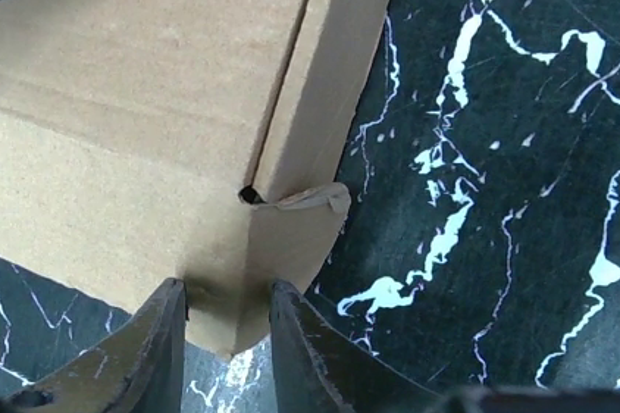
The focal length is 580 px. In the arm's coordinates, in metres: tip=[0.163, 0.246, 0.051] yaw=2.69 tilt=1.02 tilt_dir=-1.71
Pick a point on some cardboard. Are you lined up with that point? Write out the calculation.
Cardboard: pixel (81, 125)
Spot straight below the gripper: (229, 298)
Gap right in the picture ≈ -0.032 m
Gap up in the picture ≈ 0.045 m
Picture right, in the arm's axes = (cos(yaw), sin(yaw)) = (cos(2.69), sin(2.69)) = (-0.900, 0.436)
Picture up, in the arm's axes = (-sin(yaw), cos(yaw)) = (-0.436, -0.900)
Move = gap right * picture right + gap up * picture up = -0.032 * (-0.900, 0.436) + 0.045 * (-0.436, -0.900) = (0.009, -0.054) m
Target = tip + move = (0.163, 0.246) + (0.009, -0.054) = (0.172, 0.192) m
Distance to move = sqrt(0.009^2 + (-0.054)^2) = 0.055 m
Lined up (within 0.02 m)? 0.055 >= 0.02, so no
